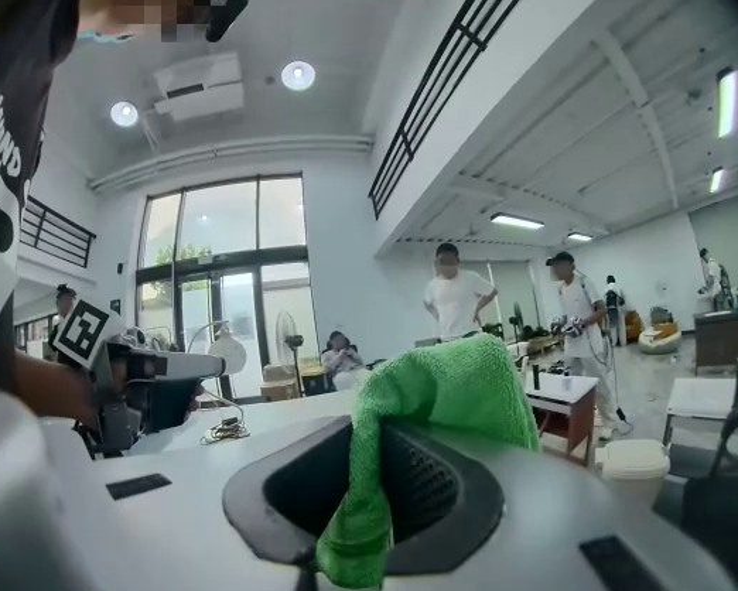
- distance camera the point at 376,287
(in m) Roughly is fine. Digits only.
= 3.9
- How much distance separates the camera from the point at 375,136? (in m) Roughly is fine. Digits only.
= 3.8
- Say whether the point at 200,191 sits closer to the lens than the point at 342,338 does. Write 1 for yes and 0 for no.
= 0
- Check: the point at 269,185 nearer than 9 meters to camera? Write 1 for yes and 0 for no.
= 1
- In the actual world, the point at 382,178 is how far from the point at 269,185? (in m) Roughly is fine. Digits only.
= 2.4
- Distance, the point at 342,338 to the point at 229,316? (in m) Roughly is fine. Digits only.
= 2.2
